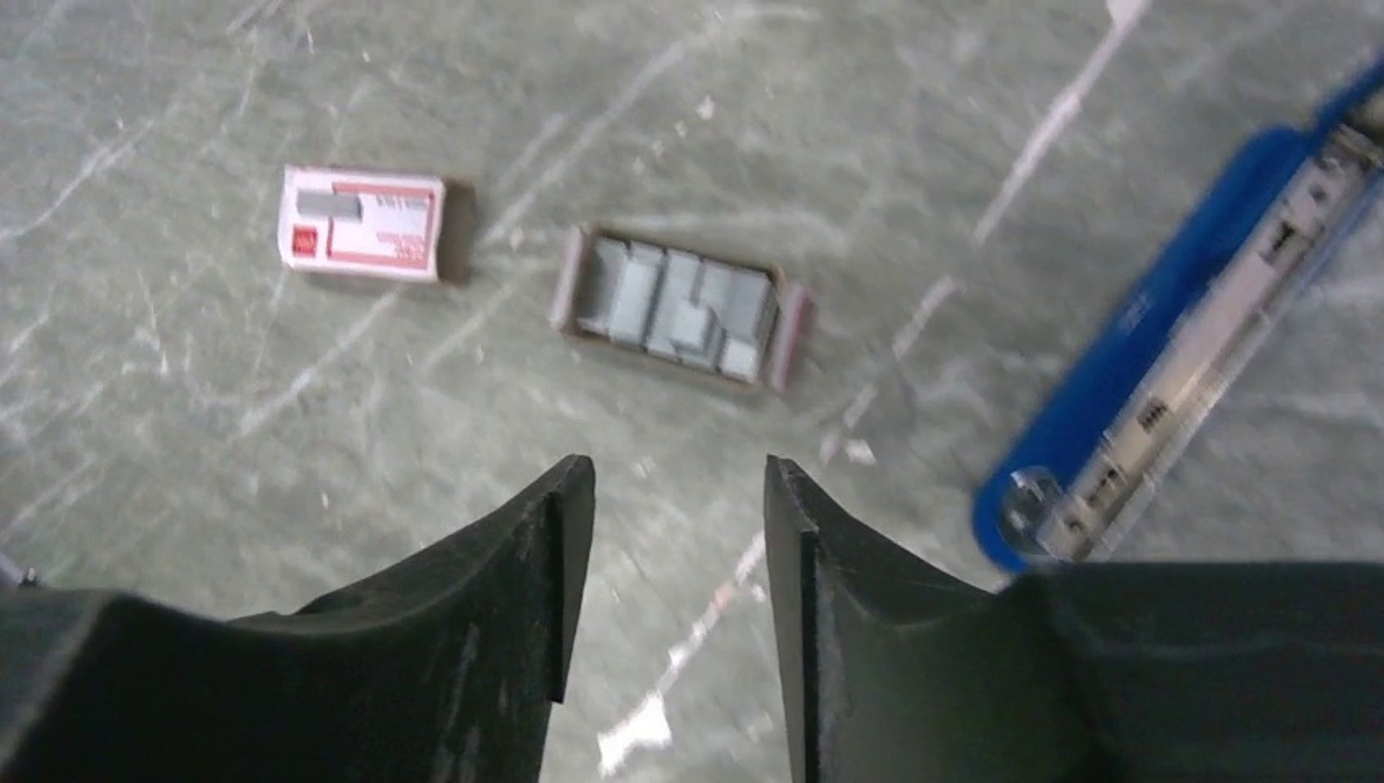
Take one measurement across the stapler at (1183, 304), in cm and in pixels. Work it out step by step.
True size ~ 3.7 cm
Edges: (1144, 274), (1251, 356)
Apparent size = sqrt((1251 - 1144)**2 + (356 - 274)**2) = 135 px
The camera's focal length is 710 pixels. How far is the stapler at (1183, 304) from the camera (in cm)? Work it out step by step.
Depth = focal length * true size / apparent size = 710 * 3.7 / 135 = 19.5 cm
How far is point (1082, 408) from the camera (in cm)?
21.6
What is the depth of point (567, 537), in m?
0.122
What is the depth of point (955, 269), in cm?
23.0
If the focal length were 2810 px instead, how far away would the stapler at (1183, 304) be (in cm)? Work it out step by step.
Depth = focal length * true size / apparent size = 2810 * 3.7 / 135 = 77.0 cm
